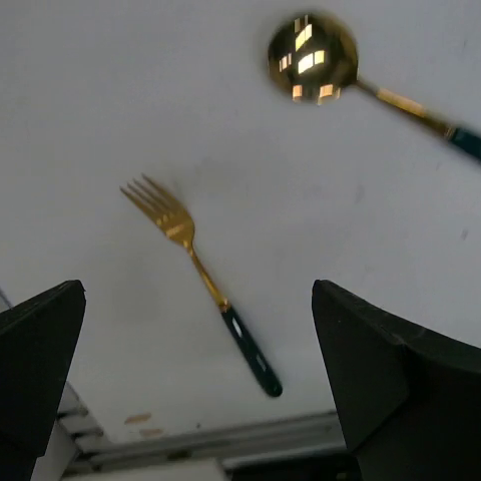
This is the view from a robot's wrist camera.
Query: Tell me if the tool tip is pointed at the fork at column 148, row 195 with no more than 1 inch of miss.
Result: Nope.
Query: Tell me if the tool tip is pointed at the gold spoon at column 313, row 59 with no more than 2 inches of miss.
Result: Nope.
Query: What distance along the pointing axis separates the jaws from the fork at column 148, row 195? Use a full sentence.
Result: Looking down the gripper's axis, the fingertips are behind the fork at column 148, row 195 by 10.5 centimetres.
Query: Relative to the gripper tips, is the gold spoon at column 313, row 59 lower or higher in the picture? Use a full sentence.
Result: In the picture, the gold spoon at column 313, row 59 appears higher than the gripper tips.
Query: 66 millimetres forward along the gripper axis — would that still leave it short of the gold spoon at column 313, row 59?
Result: Yep.
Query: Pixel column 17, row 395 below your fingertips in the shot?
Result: Yep.
